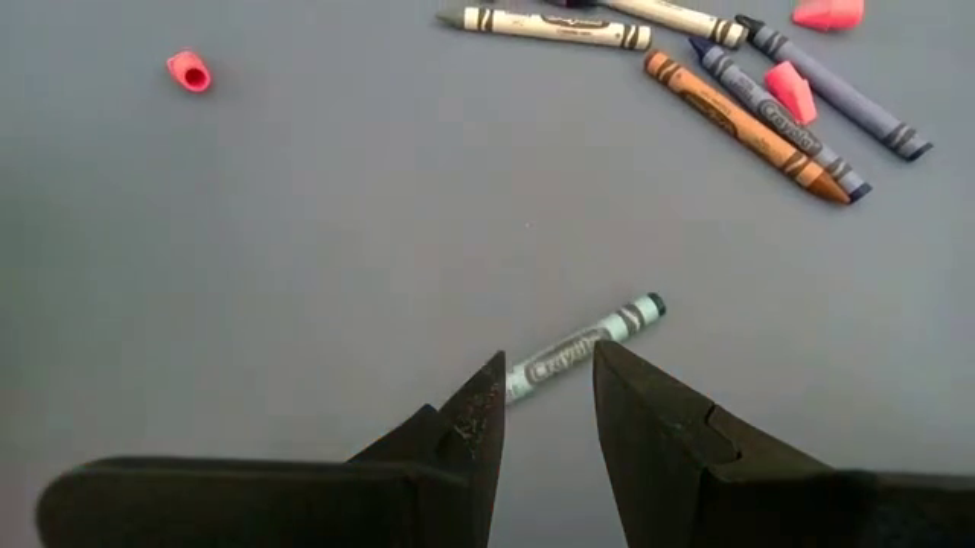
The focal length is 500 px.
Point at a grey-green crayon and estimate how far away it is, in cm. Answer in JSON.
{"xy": [642, 312], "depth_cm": 15.8}
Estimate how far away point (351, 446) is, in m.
0.140
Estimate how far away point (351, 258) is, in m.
0.164
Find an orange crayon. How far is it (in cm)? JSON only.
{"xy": [664, 69], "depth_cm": 19.4}
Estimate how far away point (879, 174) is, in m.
0.185
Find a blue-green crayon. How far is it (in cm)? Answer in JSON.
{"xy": [719, 66], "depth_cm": 19.7}
